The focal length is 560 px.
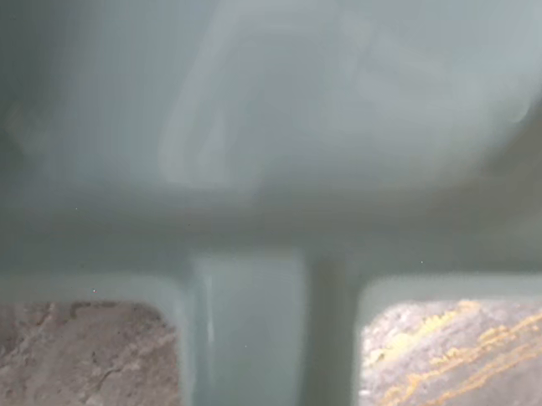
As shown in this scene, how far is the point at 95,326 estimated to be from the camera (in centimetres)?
13.2

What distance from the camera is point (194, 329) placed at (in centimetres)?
7.1

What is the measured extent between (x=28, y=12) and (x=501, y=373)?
12.0 centimetres

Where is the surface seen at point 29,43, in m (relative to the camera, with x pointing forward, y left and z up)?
(0.093, 0.039, 0.024)

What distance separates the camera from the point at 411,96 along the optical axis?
9.0 cm

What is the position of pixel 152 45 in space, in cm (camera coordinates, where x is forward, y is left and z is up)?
(9.2, 1.9, 2.4)

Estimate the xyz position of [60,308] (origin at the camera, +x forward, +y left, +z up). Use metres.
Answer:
(0.131, 0.049, -0.023)

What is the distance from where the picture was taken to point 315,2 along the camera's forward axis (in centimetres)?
8.9

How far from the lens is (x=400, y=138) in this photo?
0.297ft

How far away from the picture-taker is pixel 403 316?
0.127 m

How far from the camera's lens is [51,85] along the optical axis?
0.094 m

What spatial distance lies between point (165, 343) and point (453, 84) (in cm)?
8.4

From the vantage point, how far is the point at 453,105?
0.089 m

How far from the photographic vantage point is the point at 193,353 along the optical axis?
7.2 cm
